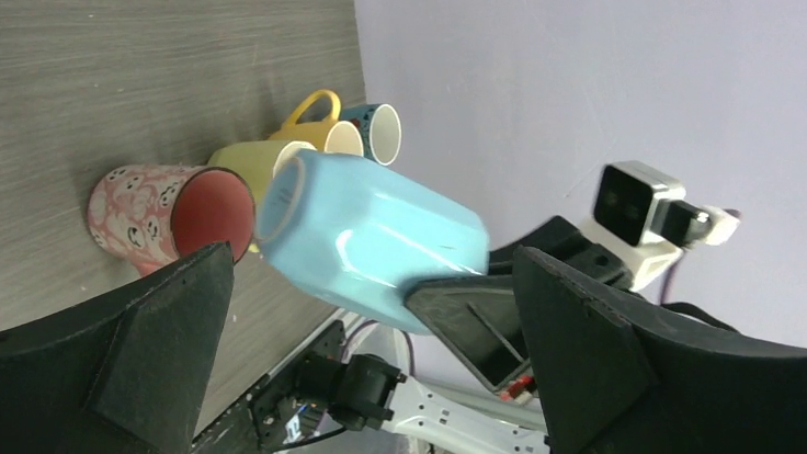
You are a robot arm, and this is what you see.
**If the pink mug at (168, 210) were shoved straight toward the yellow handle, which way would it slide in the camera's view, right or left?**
right

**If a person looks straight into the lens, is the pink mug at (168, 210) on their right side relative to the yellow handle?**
yes

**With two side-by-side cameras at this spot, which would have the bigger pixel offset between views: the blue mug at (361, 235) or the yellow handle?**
the blue mug

